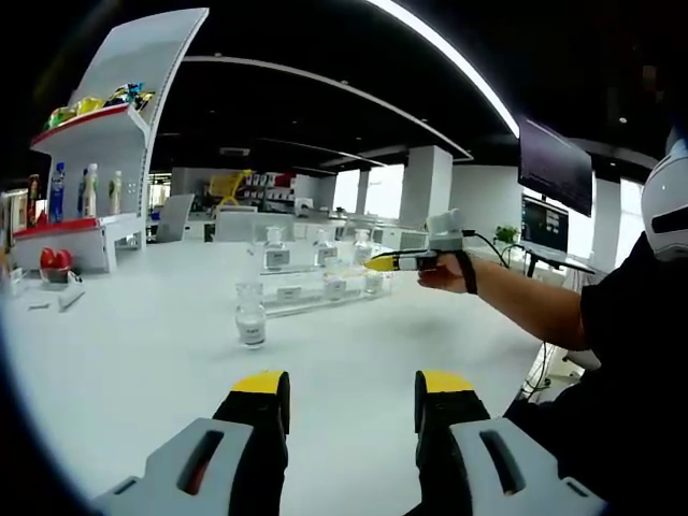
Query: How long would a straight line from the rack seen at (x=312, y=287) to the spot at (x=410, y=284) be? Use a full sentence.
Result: The estimated distance from the spot at (x=410, y=284) to the rack seen at (x=312, y=287) is 36.1 cm.
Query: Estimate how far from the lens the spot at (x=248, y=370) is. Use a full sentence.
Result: By my estimate, the spot at (x=248, y=370) is 24.2 cm from the camera.
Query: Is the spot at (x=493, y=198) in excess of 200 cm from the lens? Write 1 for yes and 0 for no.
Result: 1
